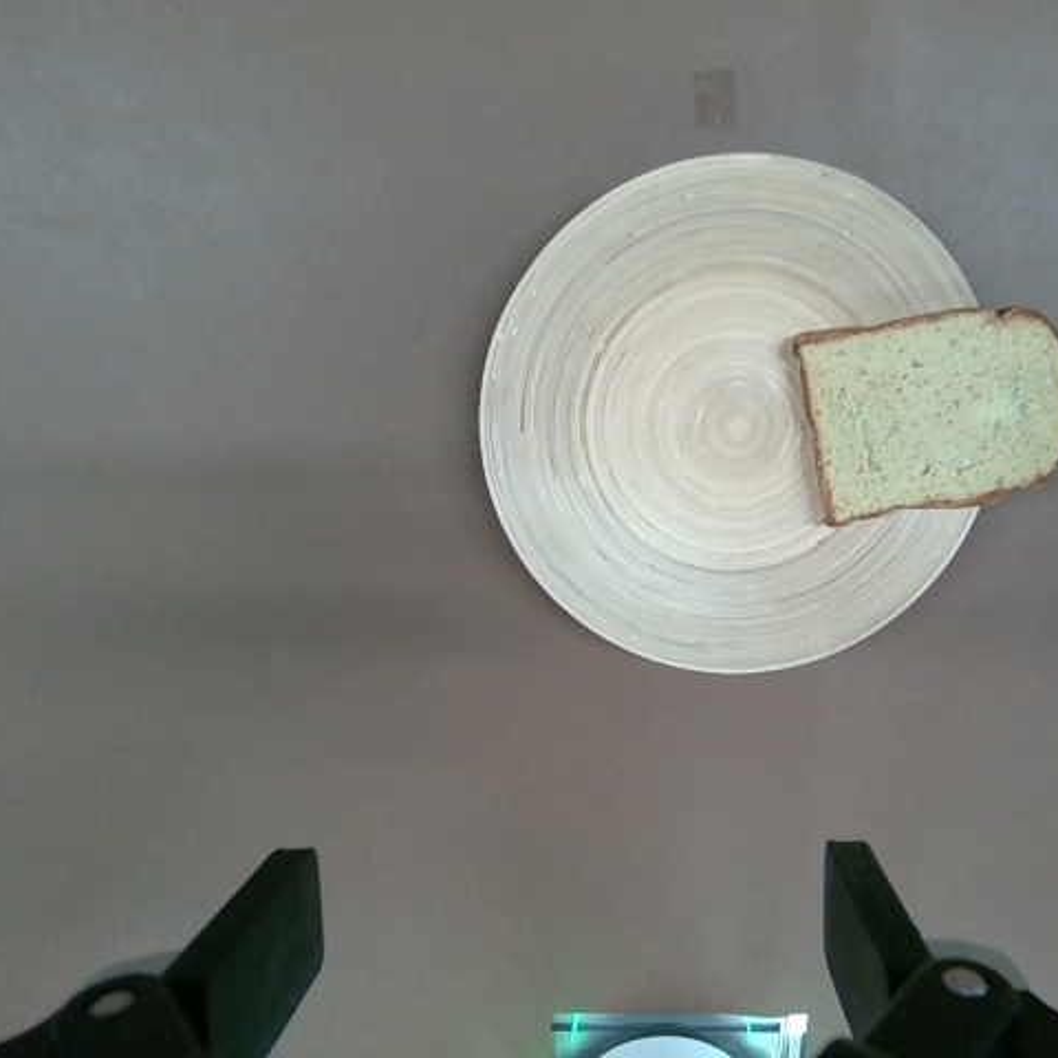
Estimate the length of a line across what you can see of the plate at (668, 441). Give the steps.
Actual size ≈ 29.9 cm
Edges: (724, 155), (729, 673)
Size in the image = √((729 − 724)² + (673 − 155)²) = 518 px
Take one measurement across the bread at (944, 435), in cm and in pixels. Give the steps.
Actual size ≈ 11.0 cm
Edges: (925, 316), (956, 507)
Size in the image = √((956 − 925)² + (507 − 316)²) = 193 px
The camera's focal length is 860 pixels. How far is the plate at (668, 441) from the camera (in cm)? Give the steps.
Depth = focal length × actual size / size in the image = 860 × 29.9 / 518 = 49.6 cm
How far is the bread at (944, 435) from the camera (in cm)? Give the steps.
Depth = focal length × actual size / size in the image = 860 × 11.0 / 193 = 49.0 cm
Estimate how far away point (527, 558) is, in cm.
50.9
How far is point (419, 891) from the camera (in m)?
0.613
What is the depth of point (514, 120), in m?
0.485
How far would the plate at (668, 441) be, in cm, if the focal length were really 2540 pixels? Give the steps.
Depth = focal length × actual size / size in the image = 2540 × 29.9 / 518 = 146.6 cm
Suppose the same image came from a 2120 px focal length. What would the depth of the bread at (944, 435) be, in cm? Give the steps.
Depth = focal length × actual size / size in the image = 2120 × 11.0 / 193 = 120.8 cm
